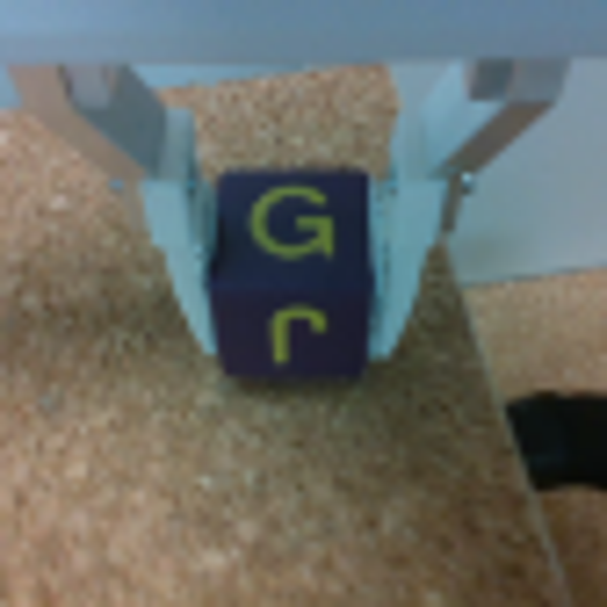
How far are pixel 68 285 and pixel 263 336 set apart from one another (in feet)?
0.22

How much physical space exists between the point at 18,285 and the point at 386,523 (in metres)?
0.12

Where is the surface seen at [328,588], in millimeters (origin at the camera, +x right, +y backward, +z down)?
(4, -167, 62)

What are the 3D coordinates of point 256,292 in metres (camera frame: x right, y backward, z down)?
(-0.012, -0.170, -0.003)

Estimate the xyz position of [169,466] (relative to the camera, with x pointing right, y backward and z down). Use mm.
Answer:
(-34, -184, 39)

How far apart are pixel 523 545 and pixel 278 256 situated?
3.34 inches

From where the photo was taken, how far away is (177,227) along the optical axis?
15.4cm

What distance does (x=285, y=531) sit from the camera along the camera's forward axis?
17.4cm

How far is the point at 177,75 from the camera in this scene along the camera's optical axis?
1.162 ft

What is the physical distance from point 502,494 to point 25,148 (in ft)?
0.59

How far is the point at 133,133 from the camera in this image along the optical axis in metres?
0.13

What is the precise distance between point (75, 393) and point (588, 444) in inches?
6.27

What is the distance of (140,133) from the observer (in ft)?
0.45

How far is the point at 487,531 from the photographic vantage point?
0.17 meters

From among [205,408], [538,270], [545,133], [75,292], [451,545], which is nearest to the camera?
[451,545]

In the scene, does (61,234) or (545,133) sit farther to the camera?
(545,133)

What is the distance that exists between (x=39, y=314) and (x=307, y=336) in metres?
0.08

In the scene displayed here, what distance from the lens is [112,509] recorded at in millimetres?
179

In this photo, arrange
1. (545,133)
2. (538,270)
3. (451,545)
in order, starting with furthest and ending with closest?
1. (538,270)
2. (545,133)
3. (451,545)

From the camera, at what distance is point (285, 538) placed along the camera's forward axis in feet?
0.57

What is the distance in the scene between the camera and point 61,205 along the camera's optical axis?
0.23 metres

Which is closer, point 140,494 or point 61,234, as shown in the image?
point 140,494

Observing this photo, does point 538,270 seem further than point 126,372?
Yes
